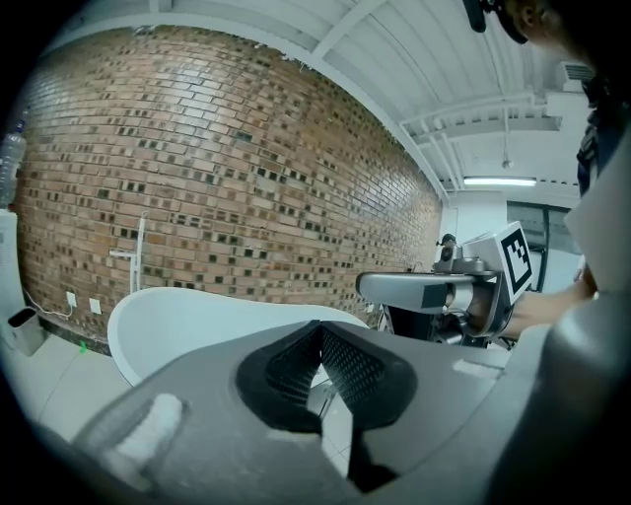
Estimate how far from the lens the tub at pixel (196,317) is. In m, please. Return JSON.
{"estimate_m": 0.592}
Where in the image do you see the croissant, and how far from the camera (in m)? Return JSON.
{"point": null, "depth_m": null}
So how far away from us is the spot at pixel (230,220) in this picture? In m, please. Return JSON.
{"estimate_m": 0.739}
